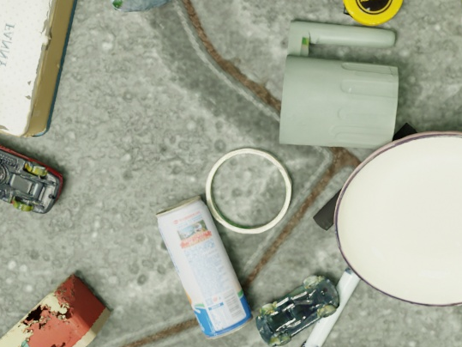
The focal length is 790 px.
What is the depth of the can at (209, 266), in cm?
78.1
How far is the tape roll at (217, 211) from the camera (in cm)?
78.6
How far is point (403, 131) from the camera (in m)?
0.758
